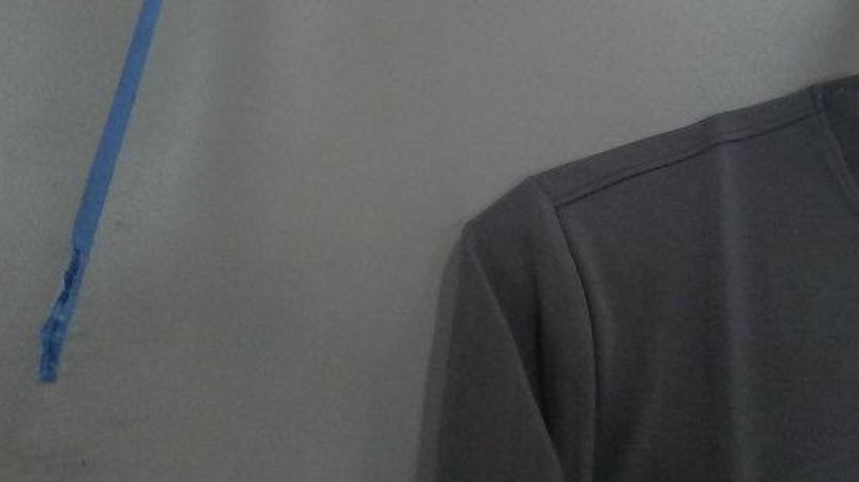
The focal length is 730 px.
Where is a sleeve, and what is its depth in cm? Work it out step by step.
Location: (523, 354)
Edge pixels: (444, 382), (593, 390)
Span in the image = sqrt((593 - 444)^2 + (390 - 382)^2) = 149 px
True span ≈ 5.6 cm
Distance = focal length * true span / span in the image = 730 * 5.6 / 149 = 27.4 cm
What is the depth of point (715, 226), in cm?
30.2
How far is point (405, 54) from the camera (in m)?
0.339
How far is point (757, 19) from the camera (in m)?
0.346
